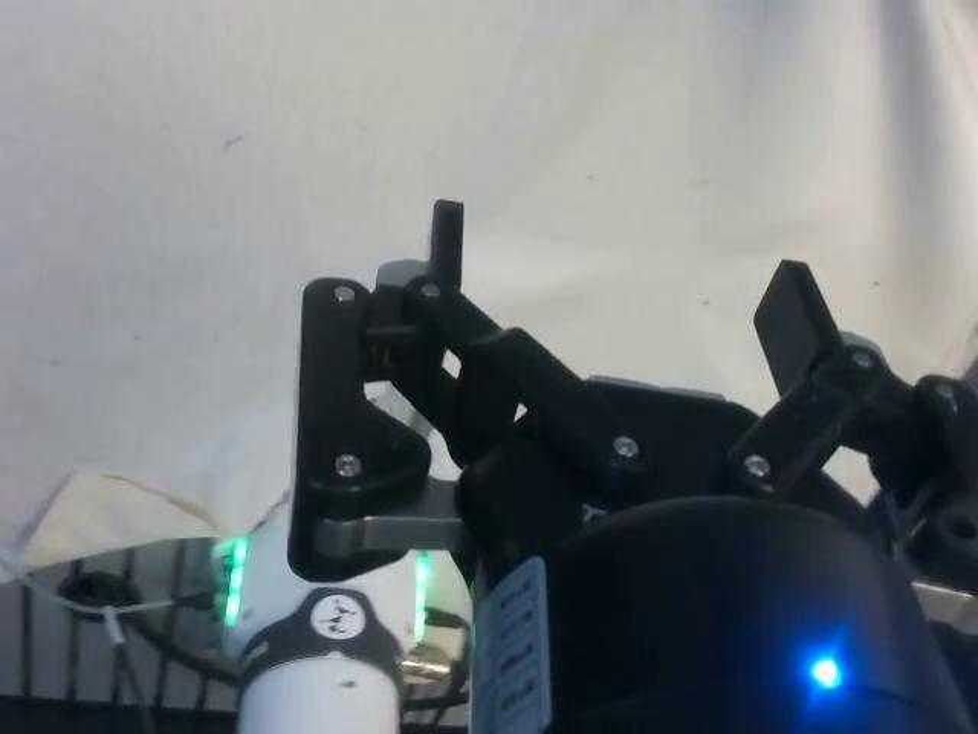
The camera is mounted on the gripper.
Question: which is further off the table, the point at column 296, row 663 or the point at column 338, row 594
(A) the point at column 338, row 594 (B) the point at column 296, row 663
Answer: (B)

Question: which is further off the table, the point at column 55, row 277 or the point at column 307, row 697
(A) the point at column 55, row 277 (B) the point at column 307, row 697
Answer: (B)

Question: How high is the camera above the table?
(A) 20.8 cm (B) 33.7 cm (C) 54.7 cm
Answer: (C)

